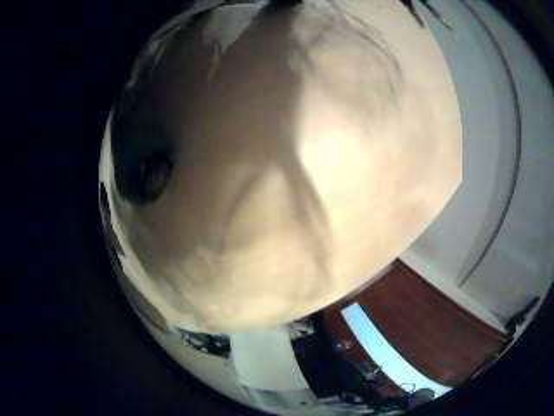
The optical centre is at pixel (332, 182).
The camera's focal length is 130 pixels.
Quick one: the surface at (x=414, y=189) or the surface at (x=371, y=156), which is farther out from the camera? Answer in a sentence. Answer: Of the surface at (x=371, y=156) and the surface at (x=414, y=189), the one sitting further away is the surface at (x=414, y=189).
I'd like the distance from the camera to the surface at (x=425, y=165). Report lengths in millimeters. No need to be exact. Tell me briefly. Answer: The surface at (x=425, y=165) sits 84 mm from the camera.
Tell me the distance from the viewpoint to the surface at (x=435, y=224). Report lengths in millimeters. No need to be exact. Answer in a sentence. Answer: The distance between the lens and the surface at (x=435, y=224) is 696 mm.
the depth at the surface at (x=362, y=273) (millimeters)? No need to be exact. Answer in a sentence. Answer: The z-distance from the camera to the surface at (x=362, y=273) is 85 mm.
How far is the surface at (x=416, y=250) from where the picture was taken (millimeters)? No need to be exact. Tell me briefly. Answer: The surface at (x=416, y=250) is at a depth of 973 mm.
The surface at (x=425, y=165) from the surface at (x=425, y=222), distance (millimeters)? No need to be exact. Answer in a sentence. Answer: distance from the surface at (x=425, y=165) to the surface at (x=425, y=222) is roughly 60 mm
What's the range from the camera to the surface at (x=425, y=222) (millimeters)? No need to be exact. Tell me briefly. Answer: The camera depth at the surface at (x=425, y=222) is 107 mm.
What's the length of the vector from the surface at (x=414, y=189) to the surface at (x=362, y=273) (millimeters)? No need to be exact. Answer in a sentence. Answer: The distance from the surface at (x=414, y=189) to the surface at (x=362, y=273) is 73 mm.
